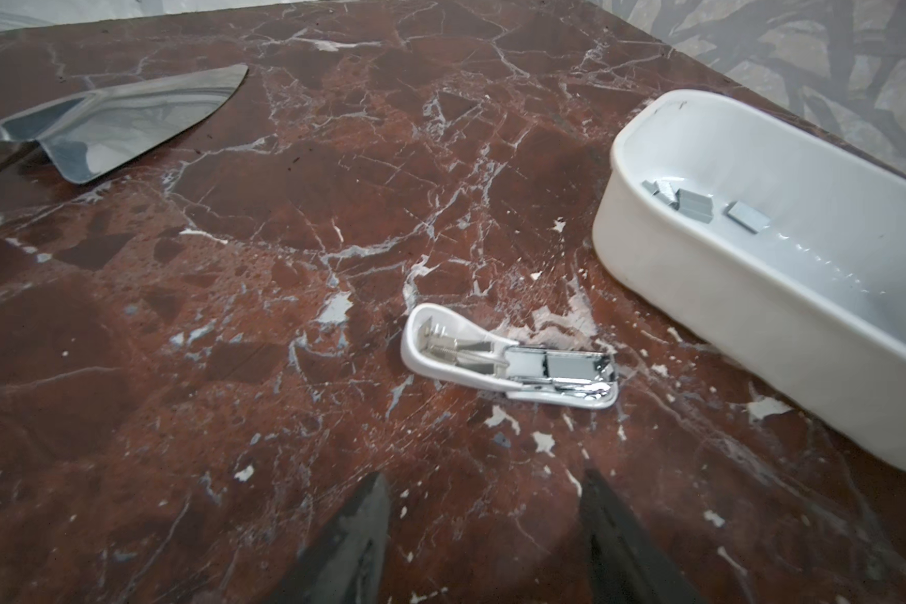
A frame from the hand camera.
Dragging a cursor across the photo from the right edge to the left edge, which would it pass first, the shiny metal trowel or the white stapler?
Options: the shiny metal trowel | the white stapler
the white stapler

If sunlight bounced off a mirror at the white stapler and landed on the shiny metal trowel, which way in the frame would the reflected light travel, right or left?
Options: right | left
left

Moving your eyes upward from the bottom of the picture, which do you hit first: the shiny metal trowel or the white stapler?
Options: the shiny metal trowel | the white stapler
the white stapler

